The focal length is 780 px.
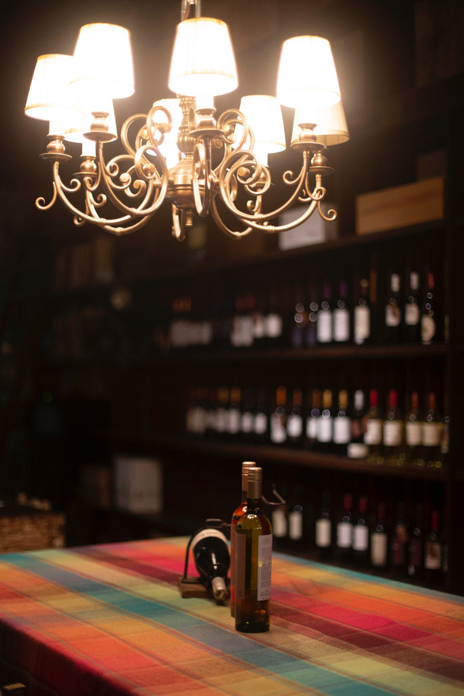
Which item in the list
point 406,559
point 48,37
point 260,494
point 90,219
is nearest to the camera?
point 260,494

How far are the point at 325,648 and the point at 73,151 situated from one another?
3.81m

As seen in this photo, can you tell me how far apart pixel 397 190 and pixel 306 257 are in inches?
22.9

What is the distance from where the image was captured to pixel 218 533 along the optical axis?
182cm

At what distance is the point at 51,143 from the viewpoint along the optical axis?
6.20 feet

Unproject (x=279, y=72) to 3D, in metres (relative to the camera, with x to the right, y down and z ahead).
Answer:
(0.11, -0.63, 1.78)

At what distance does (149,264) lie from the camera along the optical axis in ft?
14.3

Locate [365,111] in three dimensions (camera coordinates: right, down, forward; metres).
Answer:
(0.50, -0.88, 2.91)

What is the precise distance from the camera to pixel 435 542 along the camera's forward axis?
2.75 metres

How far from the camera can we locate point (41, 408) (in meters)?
5.17

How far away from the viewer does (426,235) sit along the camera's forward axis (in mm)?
2891

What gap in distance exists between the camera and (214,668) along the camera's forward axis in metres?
1.28

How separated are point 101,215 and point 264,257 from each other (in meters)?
1.72

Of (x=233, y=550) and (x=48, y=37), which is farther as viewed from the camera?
(x=48, y=37)

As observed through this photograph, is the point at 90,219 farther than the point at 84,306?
No

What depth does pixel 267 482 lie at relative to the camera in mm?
3623

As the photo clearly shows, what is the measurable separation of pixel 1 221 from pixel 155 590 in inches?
152

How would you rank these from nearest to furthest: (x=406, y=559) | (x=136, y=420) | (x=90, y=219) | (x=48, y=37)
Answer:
(x=90, y=219) → (x=406, y=559) → (x=48, y=37) → (x=136, y=420)

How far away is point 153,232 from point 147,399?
941 mm

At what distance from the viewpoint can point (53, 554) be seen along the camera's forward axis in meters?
2.16

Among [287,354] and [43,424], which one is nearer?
[287,354]

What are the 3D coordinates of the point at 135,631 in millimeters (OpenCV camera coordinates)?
(-182, 534, 1470)

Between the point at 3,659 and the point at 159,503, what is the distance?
9.04 feet
